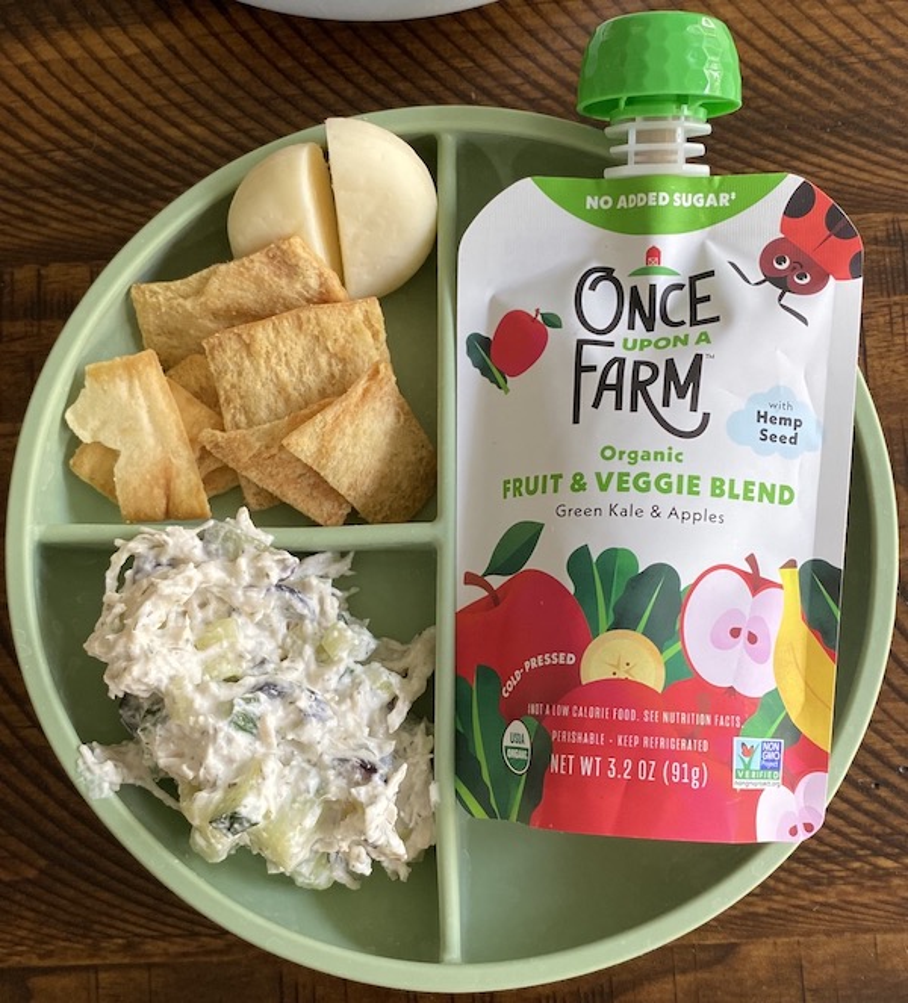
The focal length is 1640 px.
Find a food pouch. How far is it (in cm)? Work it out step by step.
Position in the image: (656, 472)
Edge pixels: (643, 835), (674, 12)
Size in the image = sqrt((674 - 643)**2 + (835 - 12)**2) = 824 px
Real size ~ 16.3 cm
Distance = focal length * real size / size in the image = 1640 * 16.3 / 824 = 32.4 cm
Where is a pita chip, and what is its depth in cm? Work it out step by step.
Position in the image: (230, 297)
Edge pixels: (139, 326), (327, 267)
Size in the image = sqrt((327 - 139)**2 + (326 - 267)**2) = 197 px
Real size ~ 4.1 cm
Distance = focal length * real size / size in the image = 1640 * 4.1 / 197 = 34.1 cm
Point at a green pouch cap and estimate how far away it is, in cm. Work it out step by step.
Position in the image: (660, 68)
Edge pixels: (580, 73), (737, 62)
Size in the image = sqrt((737 - 580)**2 + (73 - 62)**2) = 157 px
Real size ~ 3.0 cm
Distance = focal length * real size / size in the image = 1640 * 3.0 / 157 = 31.3 cm
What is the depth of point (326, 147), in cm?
34.0
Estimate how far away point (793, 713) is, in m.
0.322
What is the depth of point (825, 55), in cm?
35.2
